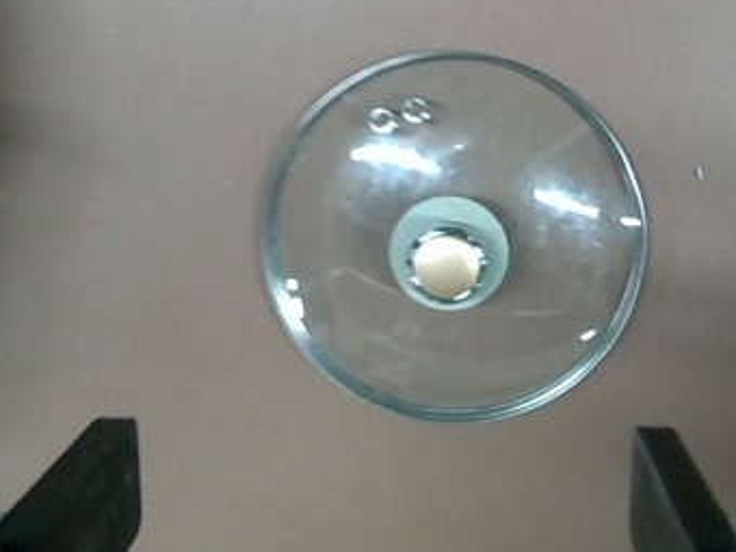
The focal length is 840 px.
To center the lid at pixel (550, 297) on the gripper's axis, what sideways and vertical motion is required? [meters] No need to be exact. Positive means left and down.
(-0.08, 0.06)
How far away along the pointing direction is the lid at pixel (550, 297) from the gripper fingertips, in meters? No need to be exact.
0.37
